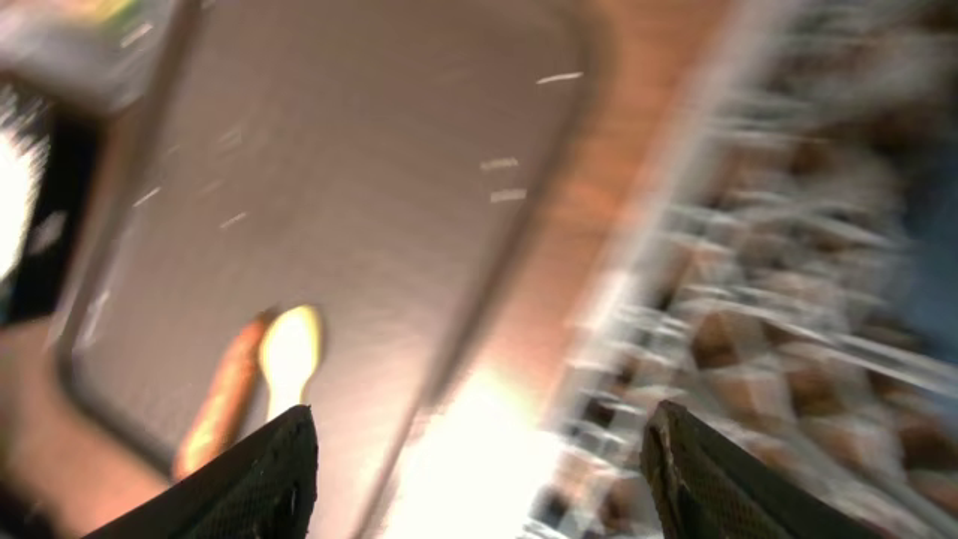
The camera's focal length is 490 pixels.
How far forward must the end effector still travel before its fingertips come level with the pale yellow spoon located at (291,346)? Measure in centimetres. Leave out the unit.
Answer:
20.6
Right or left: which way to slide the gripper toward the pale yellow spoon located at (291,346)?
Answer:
left
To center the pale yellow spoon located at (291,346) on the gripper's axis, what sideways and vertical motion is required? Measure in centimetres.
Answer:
left by 12.6, down by 11.5
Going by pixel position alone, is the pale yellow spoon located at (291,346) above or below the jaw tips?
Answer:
above
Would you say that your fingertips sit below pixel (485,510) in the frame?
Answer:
no
